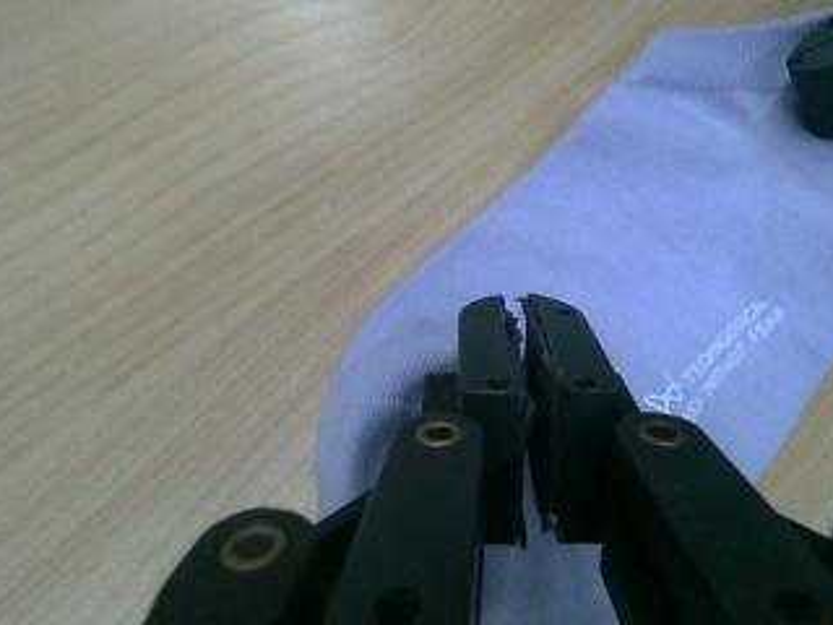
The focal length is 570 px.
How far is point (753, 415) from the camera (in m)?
0.10
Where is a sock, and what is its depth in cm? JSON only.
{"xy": [732, 235], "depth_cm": 12.6}
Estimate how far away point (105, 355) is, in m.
0.12
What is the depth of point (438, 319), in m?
0.11
